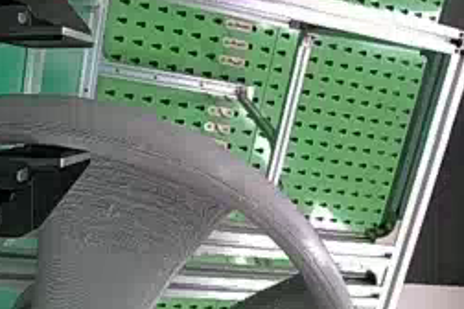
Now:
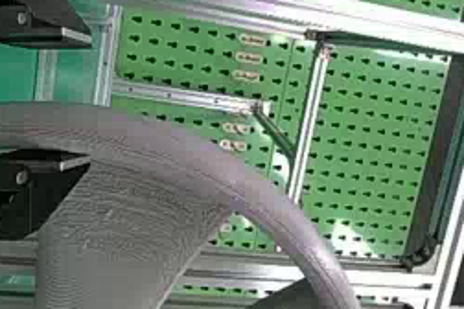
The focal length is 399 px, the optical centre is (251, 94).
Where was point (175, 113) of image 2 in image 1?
[161, 94]
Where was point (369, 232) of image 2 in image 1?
[345, 214]
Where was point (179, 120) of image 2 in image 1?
[164, 102]
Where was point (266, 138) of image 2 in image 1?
[249, 122]
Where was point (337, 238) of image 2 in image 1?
[315, 218]
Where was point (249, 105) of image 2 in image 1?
[234, 89]
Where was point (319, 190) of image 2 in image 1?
[299, 173]
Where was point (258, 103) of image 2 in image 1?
[243, 88]
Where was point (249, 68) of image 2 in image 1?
[234, 54]
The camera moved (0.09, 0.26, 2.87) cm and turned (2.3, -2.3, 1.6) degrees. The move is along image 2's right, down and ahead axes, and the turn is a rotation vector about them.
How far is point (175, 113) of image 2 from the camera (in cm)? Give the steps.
In image 1: (161, 94)
Lens distortion: small
Without the rotation = (161, 94) rotated by (-2.3, 2.3, -1.6) degrees = (178, 112)
Shift in x = 178 - 175 = 3 px, too small to triangulate
Estimated depth ≈ 108.9 cm
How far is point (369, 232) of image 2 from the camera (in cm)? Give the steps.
In image 1: (345, 214)
Lens distortion: small
Without the rotation = (345, 214) rotated by (-2.3, 2.3, -1.6) degrees = (367, 230)
Shift in x = 367 - 369 = -2 px, too small to triangulate
Estimated depth ≈ 124.7 cm
